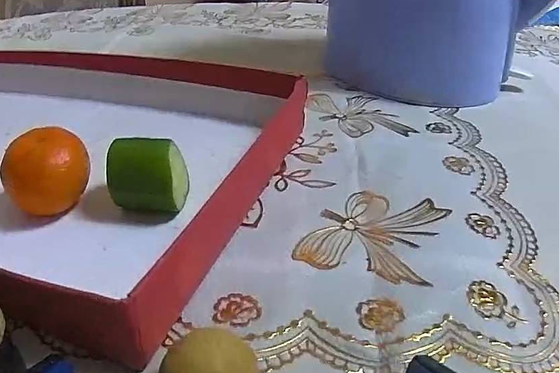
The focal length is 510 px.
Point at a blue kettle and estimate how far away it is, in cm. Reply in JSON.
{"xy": [428, 9], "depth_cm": 30.3}
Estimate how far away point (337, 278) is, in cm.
19.6
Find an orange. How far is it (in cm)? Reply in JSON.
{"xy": [44, 165], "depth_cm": 21.2}
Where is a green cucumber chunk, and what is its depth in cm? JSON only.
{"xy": [146, 168], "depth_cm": 21.1}
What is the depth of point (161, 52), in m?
0.43
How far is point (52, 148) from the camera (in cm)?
21.4
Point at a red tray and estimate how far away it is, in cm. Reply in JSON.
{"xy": [104, 279], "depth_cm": 19.7}
